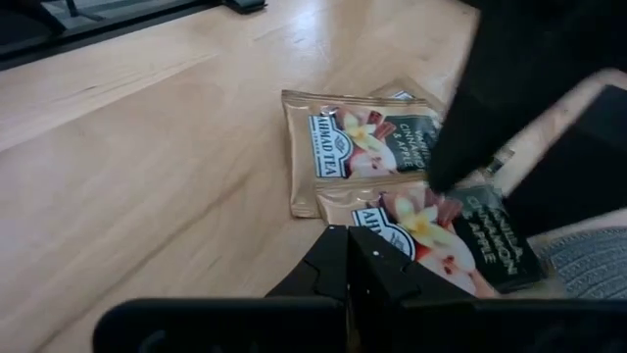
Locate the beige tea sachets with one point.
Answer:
(367, 147)

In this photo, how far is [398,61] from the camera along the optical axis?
193 mm

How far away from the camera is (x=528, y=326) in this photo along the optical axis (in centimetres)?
3.5

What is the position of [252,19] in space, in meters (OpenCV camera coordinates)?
(-0.036, -0.092, 0.184)

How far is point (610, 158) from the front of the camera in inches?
3.97

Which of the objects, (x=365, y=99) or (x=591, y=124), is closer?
(x=591, y=124)

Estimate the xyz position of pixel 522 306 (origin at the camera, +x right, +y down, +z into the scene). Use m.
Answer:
(0.023, 0.014, 0.035)

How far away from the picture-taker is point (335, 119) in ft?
0.446

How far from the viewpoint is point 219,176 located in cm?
11.1

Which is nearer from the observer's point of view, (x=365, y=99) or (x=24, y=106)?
(x=24, y=106)

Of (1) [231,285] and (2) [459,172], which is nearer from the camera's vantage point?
(1) [231,285]

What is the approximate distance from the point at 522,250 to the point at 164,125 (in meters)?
0.140

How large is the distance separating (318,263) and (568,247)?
112 millimetres

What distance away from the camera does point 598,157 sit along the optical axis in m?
0.103

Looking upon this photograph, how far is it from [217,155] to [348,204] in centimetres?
5.1

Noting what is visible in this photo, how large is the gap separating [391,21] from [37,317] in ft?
0.804

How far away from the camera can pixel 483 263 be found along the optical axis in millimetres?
107

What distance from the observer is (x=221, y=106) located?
0.437 ft
